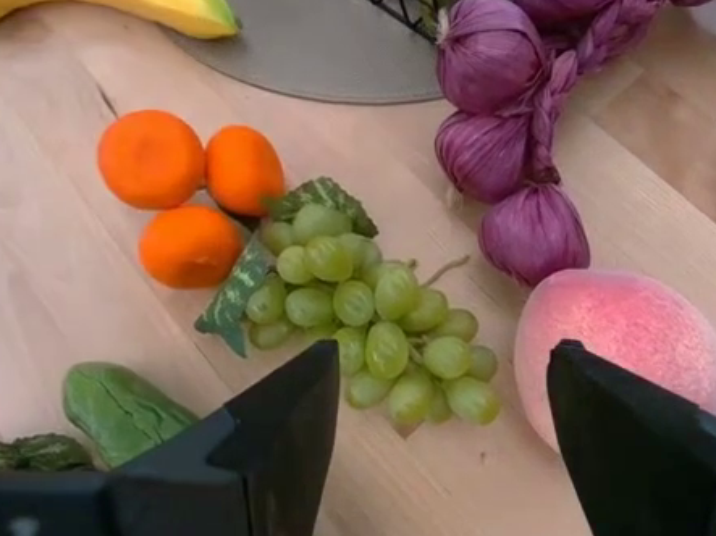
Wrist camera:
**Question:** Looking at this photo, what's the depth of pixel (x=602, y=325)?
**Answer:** 0.174 m

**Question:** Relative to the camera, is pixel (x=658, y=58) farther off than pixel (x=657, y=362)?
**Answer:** Yes

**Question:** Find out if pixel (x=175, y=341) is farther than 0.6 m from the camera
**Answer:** No

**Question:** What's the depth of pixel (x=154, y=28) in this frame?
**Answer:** 0.328 m

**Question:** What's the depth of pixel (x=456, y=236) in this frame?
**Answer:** 0.264 m

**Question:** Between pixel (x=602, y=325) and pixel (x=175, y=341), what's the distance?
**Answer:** 0.195 m

